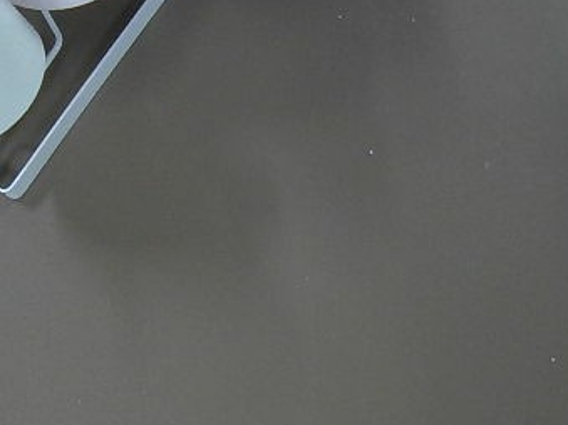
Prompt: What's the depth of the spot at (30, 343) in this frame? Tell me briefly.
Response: The depth is 15.5 inches.

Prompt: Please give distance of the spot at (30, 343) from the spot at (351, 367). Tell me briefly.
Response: My estimate is 6.4 inches.

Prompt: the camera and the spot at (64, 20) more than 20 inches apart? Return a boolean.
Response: false

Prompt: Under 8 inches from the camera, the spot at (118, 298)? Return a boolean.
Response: false

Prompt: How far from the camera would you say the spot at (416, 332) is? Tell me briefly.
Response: That's 15.1 inches.

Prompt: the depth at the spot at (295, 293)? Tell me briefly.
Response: Maybe 15.4 inches.

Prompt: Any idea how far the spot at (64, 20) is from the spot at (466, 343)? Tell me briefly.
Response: Best guess: 10.8 inches.

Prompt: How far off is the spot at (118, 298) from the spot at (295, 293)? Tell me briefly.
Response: The distance is about 3.6 inches.

